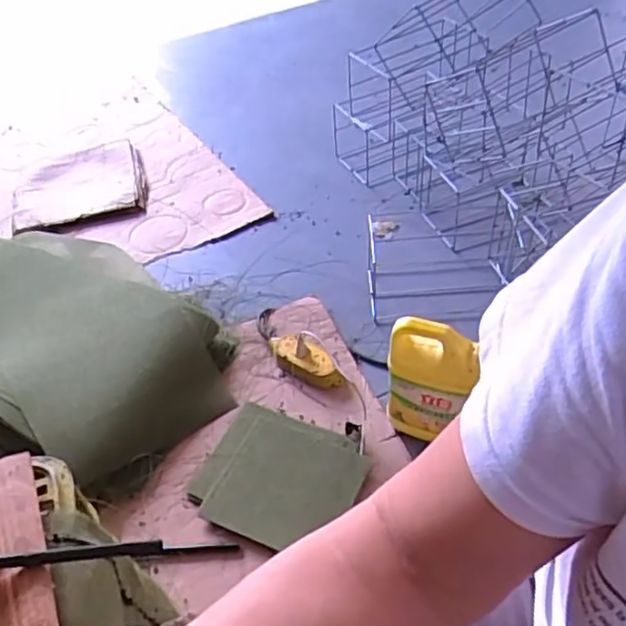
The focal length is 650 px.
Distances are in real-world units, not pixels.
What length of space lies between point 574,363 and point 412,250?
997 millimetres

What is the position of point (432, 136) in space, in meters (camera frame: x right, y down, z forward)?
(0.251, -0.371, 1.362)

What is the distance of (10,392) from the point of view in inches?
37.54

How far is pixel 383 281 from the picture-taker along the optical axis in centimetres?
119.6

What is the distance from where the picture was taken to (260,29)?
198.5 cm

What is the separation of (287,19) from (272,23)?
0.051 metres

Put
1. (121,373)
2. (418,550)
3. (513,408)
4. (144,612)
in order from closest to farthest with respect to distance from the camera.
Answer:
(513,408) < (418,550) < (144,612) < (121,373)

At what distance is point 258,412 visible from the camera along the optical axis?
100.8 centimetres

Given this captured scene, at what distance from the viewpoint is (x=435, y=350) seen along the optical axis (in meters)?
0.858

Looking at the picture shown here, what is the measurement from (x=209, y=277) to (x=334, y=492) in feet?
1.674

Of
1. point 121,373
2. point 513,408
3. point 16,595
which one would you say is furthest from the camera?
point 121,373

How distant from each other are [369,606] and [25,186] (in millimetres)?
1395

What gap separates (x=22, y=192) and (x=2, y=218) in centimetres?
8.6

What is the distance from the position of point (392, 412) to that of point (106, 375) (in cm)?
44.0

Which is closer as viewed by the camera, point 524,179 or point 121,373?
point 121,373

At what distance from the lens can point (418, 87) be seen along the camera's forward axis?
1343 millimetres

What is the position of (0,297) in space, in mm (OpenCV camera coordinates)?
(-536, -26, 1114)

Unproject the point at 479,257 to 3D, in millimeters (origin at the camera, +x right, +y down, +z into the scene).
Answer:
(313, -106, 1226)

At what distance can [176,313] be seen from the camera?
1.077 meters

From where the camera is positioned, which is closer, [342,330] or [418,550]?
[418,550]

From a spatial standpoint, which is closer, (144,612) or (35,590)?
(35,590)

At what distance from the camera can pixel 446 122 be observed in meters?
1.339

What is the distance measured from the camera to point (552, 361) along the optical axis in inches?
10.62
